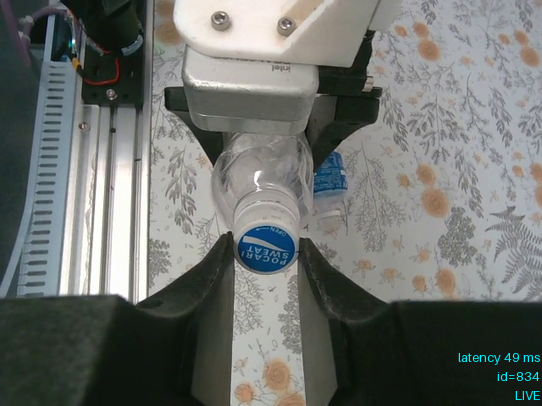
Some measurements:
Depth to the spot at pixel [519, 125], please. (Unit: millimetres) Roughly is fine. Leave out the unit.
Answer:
536
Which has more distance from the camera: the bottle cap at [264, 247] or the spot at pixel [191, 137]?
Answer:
spot at pixel [191, 137]
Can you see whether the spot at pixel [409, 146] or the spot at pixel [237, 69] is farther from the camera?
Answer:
spot at pixel [409, 146]
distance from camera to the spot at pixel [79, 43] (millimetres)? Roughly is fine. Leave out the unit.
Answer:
424
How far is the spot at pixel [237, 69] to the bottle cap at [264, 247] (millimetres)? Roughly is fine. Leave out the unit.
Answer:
69
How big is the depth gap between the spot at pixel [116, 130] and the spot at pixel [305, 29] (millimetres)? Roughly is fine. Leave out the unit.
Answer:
318
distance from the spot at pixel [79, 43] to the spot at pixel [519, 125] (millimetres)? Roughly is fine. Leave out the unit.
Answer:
663
